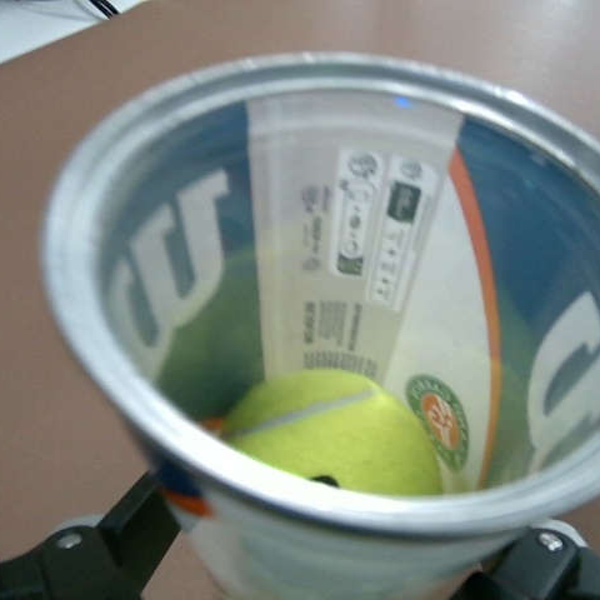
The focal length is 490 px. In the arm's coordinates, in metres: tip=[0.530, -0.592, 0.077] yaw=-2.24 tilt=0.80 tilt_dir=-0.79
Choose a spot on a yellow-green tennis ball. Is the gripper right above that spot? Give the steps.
Yellow-green tennis ball: pixel (334, 431)
Spot straight below the gripper: (317, 547)
Error right in the image ≈ 0.003 m
Error up in the image ≈ 0.024 m
Image right, in the arm's axes = (cos(yaw), sin(yaw)) = (cos(-2.24), sin(-2.24)) = (-0.620, -0.784)
Image up, in the arm's axes = (-sin(yaw), cos(yaw)) = (0.784, -0.620)
Move = error right · image right + error up · image up = 0.003 · (-0.620, -0.784) + 0.024 · (0.784, -0.620) = (0.017, -0.017) m
Goal = tip + move = (0.530, -0.592) + (0.017, -0.017) = (0.547, -0.609) m
Length of the move = √(0.017² + (-0.017)²) = 0.024 m
Lined up (within 0.02 m)? 0.024 ≥ 0.02, so no
